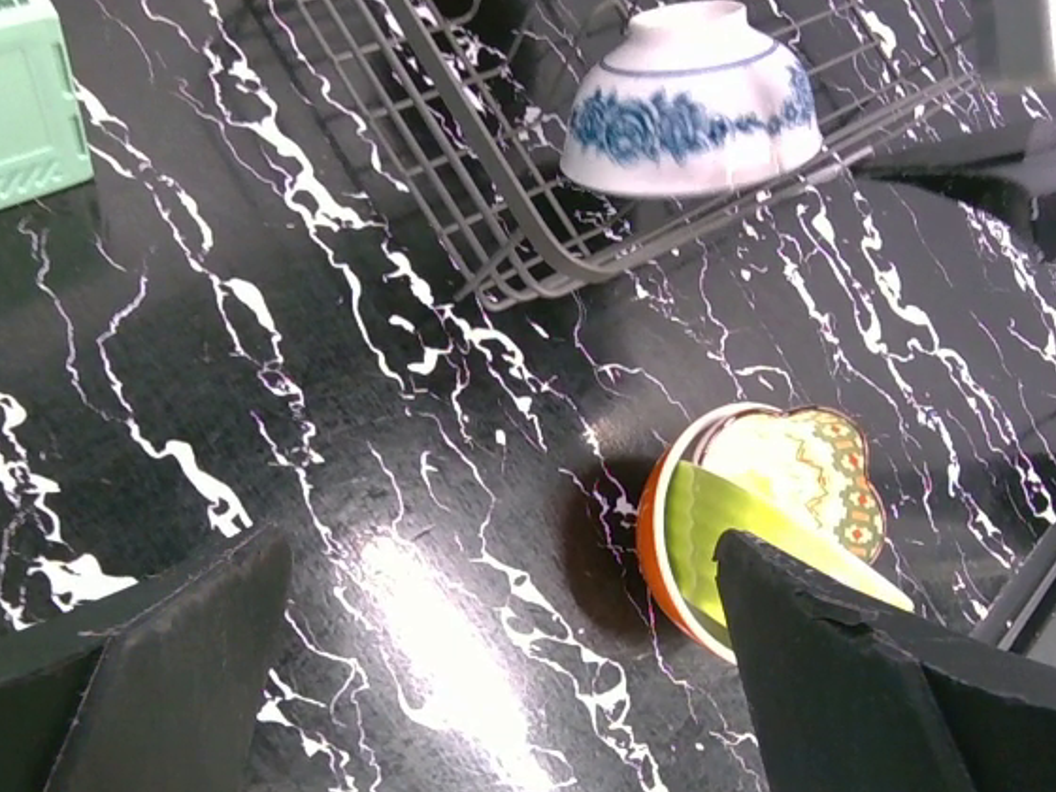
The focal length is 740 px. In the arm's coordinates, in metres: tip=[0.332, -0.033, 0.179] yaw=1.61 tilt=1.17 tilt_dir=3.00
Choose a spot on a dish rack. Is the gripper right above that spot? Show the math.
Dish rack: pixel (393, 65)
Spot straight below the gripper: (352, 599)
Gap right in the picture: about -0.004 m
Gap up in the picture: about 0.236 m
Picture right, in the arm's axes = (cos(yaw), sin(yaw)) = (cos(1.61), sin(1.61)) = (-0.039, 0.999)
Picture up, in the arm's axes = (-sin(yaw), cos(yaw)) = (-0.999, -0.039)
Move = gap right * picture right + gap up * picture up = -0.004 * (-0.039, 0.999) + 0.236 * (-0.999, -0.039) = (-0.236, -0.013) m
Goal = tip + move = (0.332, -0.033) + (-0.236, -0.013) = (0.096, -0.046) m
Length of the move = sqrt((-0.236)^2 + (-0.013)^2) = 0.236 m
Lined up (within 0.02 m)? 0.236 >= 0.02, so no
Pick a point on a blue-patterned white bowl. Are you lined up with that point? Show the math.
Blue-patterned white bowl: pixel (698, 106)
Spot straight below the gripper: (352, 599)
Gap right in the picture: about 0.102 m
Gap up in the picture: about 0.188 m
Picture right, in the arm's axes = (cos(yaw), sin(yaw)) = (cos(1.61), sin(1.61)) = (-0.039, 0.999)
Picture up, in the arm's axes = (-sin(yaw), cos(yaw)) = (-0.999, -0.039)
Move = gap right * picture right + gap up * picture up = 0.102 * (-0.039, 0.999) + 0.188 * (-0.999, -0.039) = (-0.192, 0.095) m
Goal = tip + move = (0.332, -0.033) + (-0.192, 0.095) = (0.140, 0.062) m
Length of the move = sqrt((-0.192)^2 + 0.095^2) = 0.214 m
Lined up (within 0.02 m)? 0.214 >= 0.02, so no
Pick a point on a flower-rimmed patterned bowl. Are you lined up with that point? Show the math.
Flower-rimmed patterned bowl: pixel (770, 474)
Spot straight below the gripper: (352, 599)
Gap right in the picture: about 0.184 m
Gap up in the picture: about 0.062 m
Picture right, in the arm's axes = (cos(yaw), sin(yaw)) = (cos(1.61), sin(1.61)) = (-0.039, 0.999)
Picture up, in the arm's axes = (-sin(yaw), cos(yaw)) = (-0.999, -0.039)
Move = gap right * picture right + gap up * picture up = 0.184 * (-0.039, 0.999) + 0.062 * (-0.999, -0.039) = (-0.069, 0.181) m
Goal = tip + move = (0.332, -0.033) + (-0.069, 0.181) = (0.263, 0.148) m
Length of the move = sqrt((-0.069)^2 + 0.181^2) = 0.194 m
Lined up (within 0.02 m)? 0.194 >= 0.02, so no
